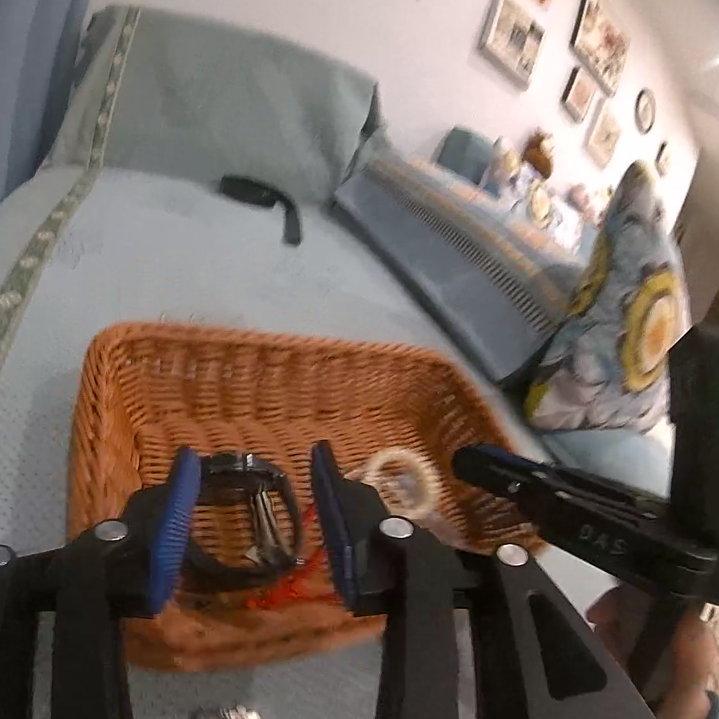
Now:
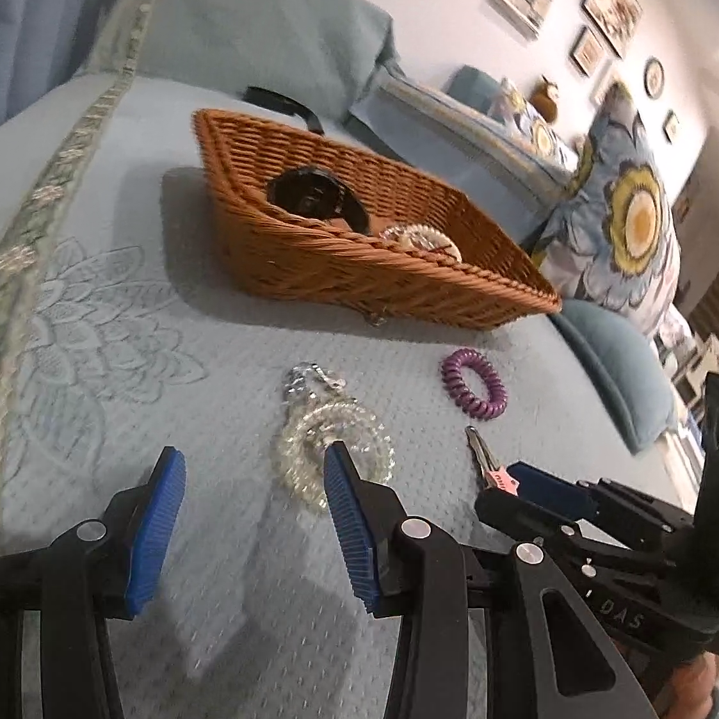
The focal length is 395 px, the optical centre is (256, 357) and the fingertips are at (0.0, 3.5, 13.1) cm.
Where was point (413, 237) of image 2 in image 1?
[383, 477]
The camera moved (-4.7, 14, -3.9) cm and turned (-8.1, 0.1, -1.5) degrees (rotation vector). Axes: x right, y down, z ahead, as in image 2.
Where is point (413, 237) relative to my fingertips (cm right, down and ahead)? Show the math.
Same point in image 1: (383, 477)
Lens distortion: too large to triangulate
Depth by eye ≈ 27.9 cm
Right of the camera ≈ 12.2 cm
Down from the camera ≈ -9.3 cm
Offset = (right, down, depth) − fingertips = (12.2, -9.3, 27.9) − (0.0, 3.5, 13.1) = (12.2, -12.8, 14.8) cm
Is that point where the fingertips would close? no
